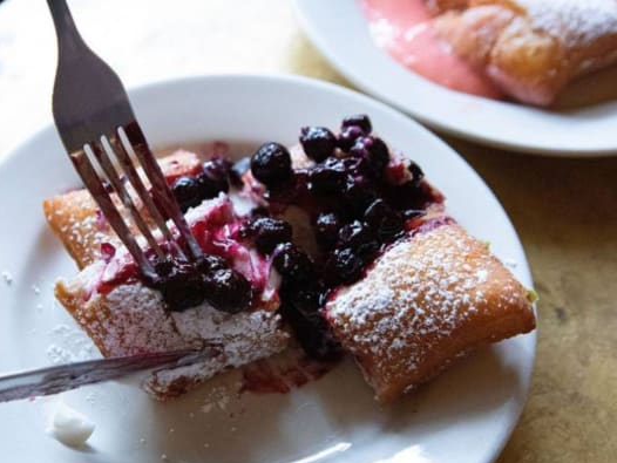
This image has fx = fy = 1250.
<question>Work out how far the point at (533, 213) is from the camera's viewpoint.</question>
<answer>552 mm</answer>
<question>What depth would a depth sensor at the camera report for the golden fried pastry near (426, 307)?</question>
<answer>470 mm</answer>
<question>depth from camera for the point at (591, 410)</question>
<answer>494 mm</answer>
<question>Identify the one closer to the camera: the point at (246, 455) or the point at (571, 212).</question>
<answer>the point at (246, 455)</answer>
